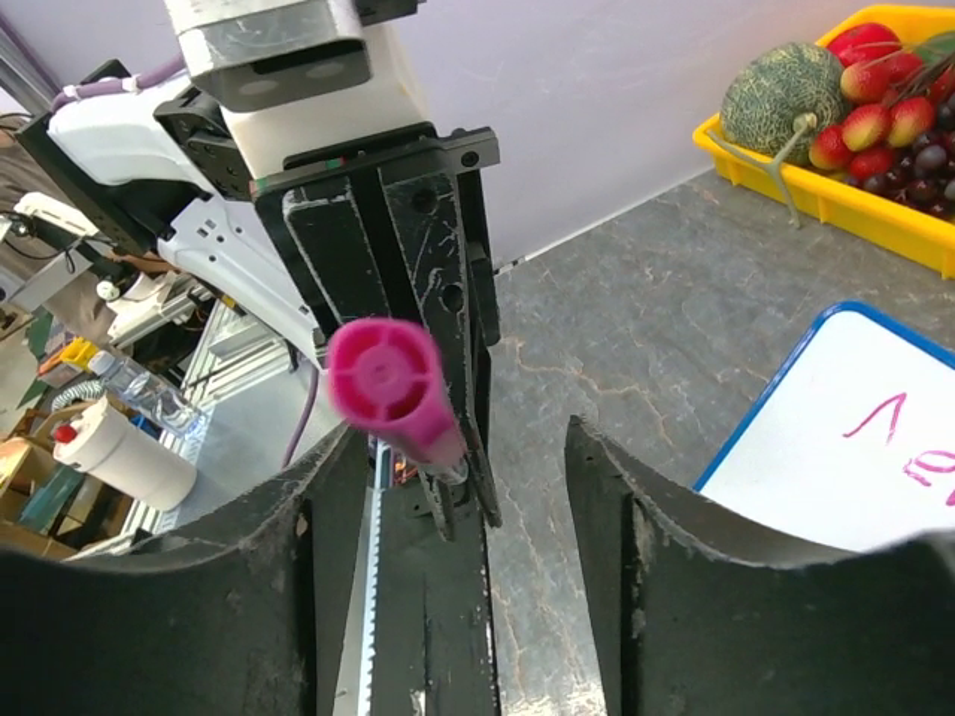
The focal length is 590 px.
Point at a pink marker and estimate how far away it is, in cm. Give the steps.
Location: (385, 376)
Edge pixels: (345, 419), (445, 390)
Apparent size = sqrt((445 - 345)^2 + (419 - 390)^2) = 104 px
Physical size ≈ 1.1 cm
Depth = focal length * physical size / apparent size = 590 * 1.1 / 104 = 6.2 cm
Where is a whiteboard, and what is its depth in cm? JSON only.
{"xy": [840, 458], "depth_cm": 31.8}
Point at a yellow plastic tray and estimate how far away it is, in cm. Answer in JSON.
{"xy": [919, 237], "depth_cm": 45.5}
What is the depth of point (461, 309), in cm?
19.1
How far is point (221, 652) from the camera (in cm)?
6.2
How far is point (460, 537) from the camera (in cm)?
54.3
